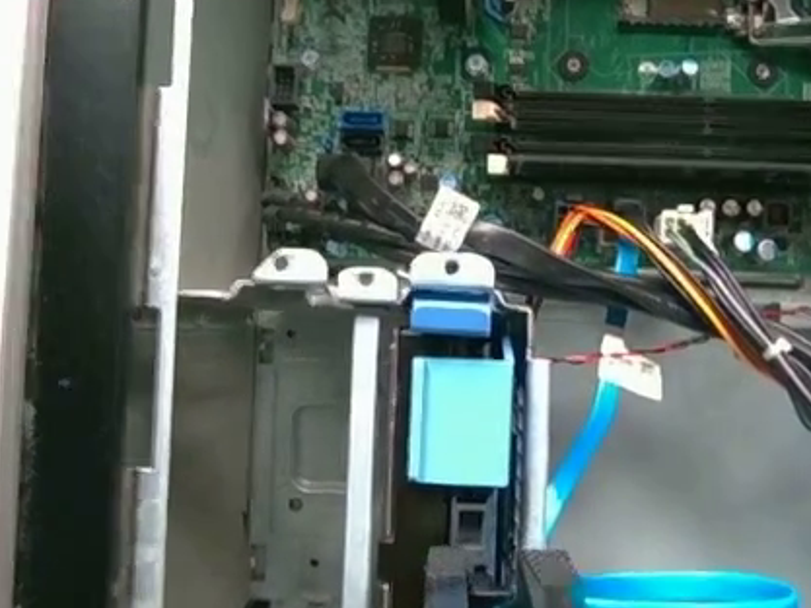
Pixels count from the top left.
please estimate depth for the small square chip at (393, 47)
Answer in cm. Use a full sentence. In camera coordinates, the small square chip at (393, 47) has a depth of 30.7 cm.
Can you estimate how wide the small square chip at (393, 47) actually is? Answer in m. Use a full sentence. Width-wise, the small square chip at (393, 47) comes in at 0.021 m.
